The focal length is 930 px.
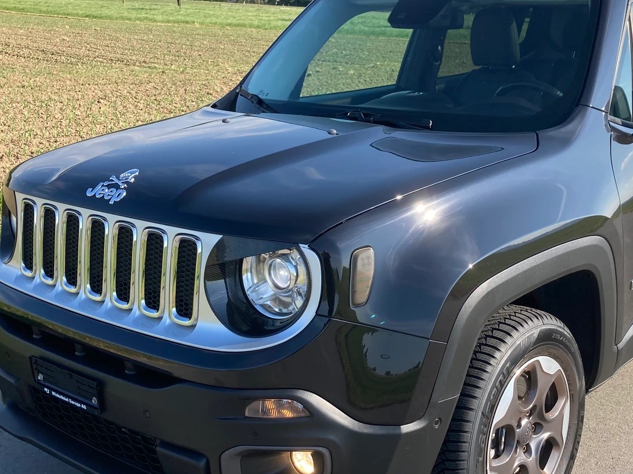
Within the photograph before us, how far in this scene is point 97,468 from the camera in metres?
2.78

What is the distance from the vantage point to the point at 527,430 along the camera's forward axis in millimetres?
2950

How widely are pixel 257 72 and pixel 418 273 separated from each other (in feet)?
6.68

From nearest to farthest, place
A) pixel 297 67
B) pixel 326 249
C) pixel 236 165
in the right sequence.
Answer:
pixel 326 249, pixel 236 165, pixel 297 67

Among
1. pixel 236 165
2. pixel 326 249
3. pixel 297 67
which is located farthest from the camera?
pixel 297 67

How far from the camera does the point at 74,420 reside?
2.89 metres

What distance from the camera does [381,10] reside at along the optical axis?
4110 millimetres

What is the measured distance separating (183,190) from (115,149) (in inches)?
24.7

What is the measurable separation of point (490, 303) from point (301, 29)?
2089 millimetres

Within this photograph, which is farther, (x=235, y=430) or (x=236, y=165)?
(x=236, y=165)

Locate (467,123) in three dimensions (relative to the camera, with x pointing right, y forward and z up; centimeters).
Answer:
(53, 327, 40)

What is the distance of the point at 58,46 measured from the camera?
33.4 m

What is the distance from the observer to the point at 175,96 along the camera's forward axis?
1746 centimetres

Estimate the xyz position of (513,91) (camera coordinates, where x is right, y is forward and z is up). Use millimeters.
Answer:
(718, 3359, 531)

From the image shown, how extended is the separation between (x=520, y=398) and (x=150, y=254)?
4.07 ft

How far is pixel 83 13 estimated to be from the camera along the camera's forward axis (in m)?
65.6

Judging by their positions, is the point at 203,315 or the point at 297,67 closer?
the point at 203,315

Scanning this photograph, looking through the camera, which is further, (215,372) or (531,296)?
(531,296)

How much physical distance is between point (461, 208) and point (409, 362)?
1.56 feet

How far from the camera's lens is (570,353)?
301 centimetres

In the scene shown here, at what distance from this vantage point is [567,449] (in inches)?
122

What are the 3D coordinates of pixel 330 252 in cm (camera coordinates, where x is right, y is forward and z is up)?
(4, 238, -4)

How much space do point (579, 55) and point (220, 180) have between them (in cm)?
145
